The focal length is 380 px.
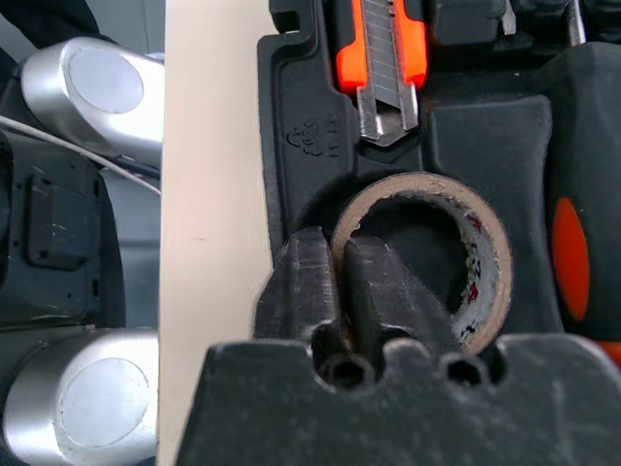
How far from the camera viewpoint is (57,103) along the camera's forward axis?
273 millimetres

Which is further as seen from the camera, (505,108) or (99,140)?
(99,140)

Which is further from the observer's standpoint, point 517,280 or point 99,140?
point 99,140

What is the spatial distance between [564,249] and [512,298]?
0.77 inches

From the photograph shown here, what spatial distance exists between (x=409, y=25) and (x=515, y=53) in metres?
0.035

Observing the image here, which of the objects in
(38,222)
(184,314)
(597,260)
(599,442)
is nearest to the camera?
(599,442)

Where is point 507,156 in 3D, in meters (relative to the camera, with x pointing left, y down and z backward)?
(-0.055, -0.020, -0.104)

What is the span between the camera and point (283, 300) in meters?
0.067

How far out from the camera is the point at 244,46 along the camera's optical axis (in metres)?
0.150

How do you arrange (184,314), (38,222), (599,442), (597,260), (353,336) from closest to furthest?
(599,442), (353,336), (597,260), (184,314), (38,222)

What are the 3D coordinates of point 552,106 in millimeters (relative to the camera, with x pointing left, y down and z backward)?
(-71, -36, -110)

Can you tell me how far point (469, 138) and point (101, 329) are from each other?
11.02 inches

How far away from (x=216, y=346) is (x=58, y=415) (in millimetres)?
244

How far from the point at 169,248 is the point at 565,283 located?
12.4 cm

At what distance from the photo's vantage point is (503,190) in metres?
0.103

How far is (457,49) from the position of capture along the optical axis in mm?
119

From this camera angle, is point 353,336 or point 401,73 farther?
point 401,73

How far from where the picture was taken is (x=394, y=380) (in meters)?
0.050

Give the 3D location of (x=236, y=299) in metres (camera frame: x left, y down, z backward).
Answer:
(0.024, 0.024, -0.130)

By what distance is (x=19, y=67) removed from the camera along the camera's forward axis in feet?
0.938

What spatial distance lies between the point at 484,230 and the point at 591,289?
0.030 m

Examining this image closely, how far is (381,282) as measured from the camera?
0.071m

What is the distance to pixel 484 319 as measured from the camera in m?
0.095
